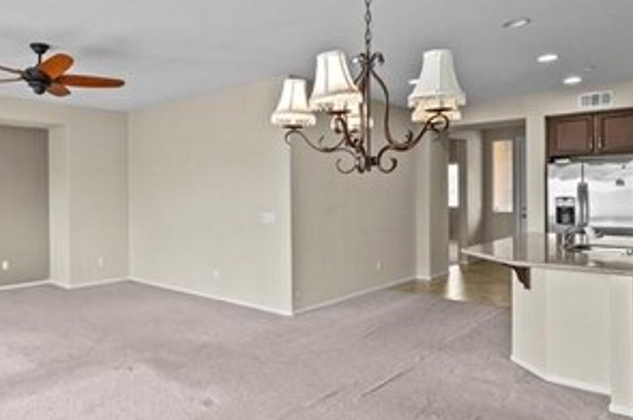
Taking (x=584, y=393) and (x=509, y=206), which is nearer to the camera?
(x=584, y=393)

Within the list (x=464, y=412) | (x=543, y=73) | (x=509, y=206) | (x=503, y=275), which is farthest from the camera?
(x=509, y=206)

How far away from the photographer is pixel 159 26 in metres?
3.64

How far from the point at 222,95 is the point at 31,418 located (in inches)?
165

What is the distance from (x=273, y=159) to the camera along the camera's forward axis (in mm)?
5566

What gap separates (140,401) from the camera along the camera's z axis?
311 centimetres

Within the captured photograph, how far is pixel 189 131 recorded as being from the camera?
20.9ft

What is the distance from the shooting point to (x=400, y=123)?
7.58 metres

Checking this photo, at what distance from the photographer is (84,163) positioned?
21.9 feet

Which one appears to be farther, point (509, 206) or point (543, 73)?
point (509, 206)

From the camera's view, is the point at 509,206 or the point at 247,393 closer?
the point at 247,393

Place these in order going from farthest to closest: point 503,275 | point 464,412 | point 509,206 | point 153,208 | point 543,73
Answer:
point 509,206
point 503,275
point 153,208
point 543,73
point 464,412

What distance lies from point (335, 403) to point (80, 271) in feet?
15.8

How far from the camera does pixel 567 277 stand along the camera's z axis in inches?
154

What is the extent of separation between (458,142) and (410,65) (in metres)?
5.39

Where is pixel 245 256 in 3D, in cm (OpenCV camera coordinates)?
(-90, 53, 589)

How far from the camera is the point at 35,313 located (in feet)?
16.9

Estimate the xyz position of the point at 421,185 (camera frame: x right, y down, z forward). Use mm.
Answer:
(1437, -389, 8143)

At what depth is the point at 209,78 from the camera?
5.33 metres

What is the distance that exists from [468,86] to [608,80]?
1.42 m

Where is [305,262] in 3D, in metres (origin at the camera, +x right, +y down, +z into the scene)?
(-0.21, 0.58, 5.75)

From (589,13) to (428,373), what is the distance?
280cm

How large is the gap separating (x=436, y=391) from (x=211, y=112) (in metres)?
4.03
